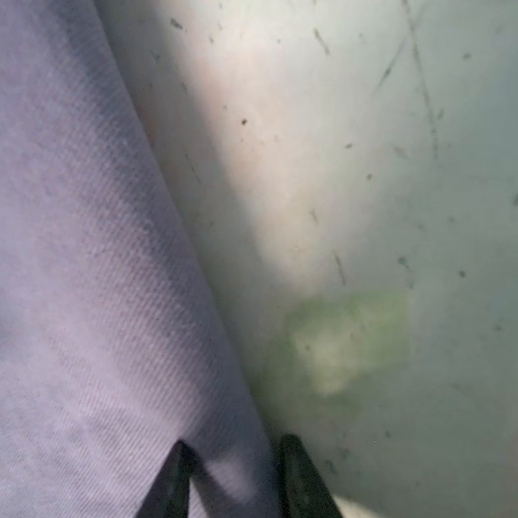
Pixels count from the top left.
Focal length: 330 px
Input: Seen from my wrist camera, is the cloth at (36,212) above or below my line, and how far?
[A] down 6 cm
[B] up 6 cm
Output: B
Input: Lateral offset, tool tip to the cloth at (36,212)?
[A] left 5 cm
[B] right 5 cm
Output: A
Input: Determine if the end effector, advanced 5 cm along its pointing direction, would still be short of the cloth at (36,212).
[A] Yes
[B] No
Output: B
